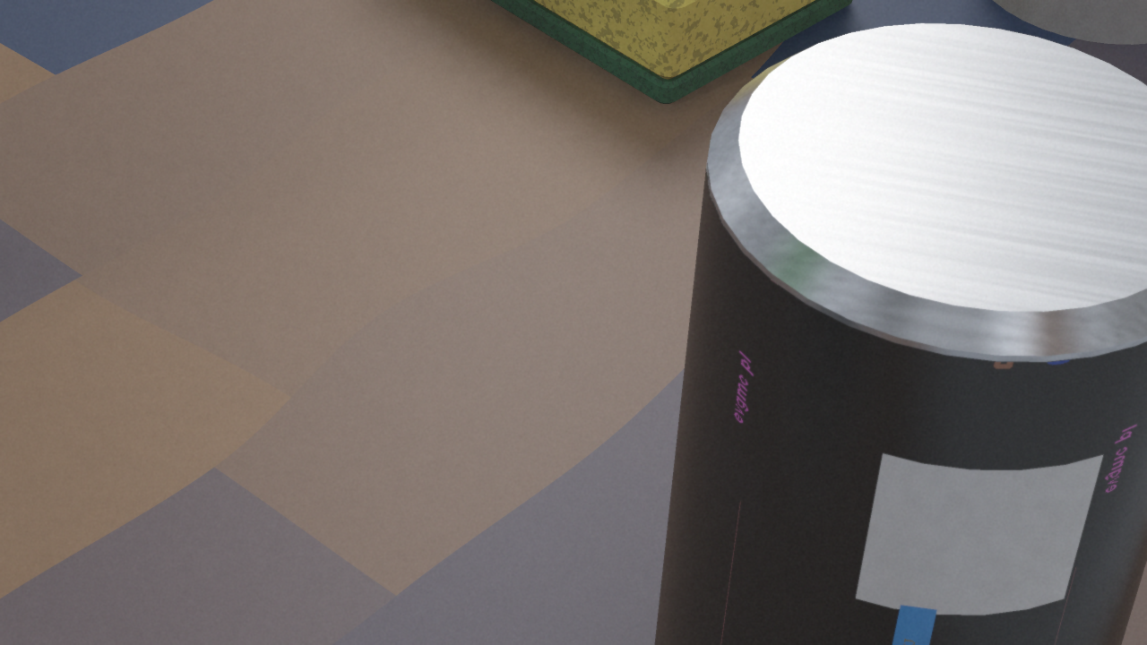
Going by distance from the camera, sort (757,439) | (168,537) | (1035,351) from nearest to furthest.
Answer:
1. (1035,351)
2. (757,439)
3. (168,537)

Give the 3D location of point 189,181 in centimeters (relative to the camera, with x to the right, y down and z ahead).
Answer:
(-8.0, -3.0, 48.7)

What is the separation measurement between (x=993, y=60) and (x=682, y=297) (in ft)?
0.451

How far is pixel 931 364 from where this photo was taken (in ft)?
0.977

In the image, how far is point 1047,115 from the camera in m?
0.329

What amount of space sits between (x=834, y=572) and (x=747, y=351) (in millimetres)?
35

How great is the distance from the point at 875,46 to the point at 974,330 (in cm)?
6.1

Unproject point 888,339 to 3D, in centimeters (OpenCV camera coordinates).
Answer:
(4.0, 0.2, 29.8)

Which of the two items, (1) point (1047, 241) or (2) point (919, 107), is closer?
(1) point (1047, 241)

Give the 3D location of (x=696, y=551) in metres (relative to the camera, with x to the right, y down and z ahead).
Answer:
(0.019, 0.034, 0.351)

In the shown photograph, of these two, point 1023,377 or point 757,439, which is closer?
point 1023,377

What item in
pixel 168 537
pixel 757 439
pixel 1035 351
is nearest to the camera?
pixel 1035 351

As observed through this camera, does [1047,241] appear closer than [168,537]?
Yes

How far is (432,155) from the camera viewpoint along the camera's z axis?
498mm

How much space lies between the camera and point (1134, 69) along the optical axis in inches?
21.13

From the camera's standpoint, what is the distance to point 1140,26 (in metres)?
0.541

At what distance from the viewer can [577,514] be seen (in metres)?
0.419

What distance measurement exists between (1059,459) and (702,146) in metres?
0.208

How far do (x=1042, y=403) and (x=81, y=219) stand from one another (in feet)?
0.787

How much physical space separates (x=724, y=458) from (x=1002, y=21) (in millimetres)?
247

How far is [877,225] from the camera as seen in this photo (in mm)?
308

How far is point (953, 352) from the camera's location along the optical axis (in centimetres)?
29.6

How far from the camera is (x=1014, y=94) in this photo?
0.333 m
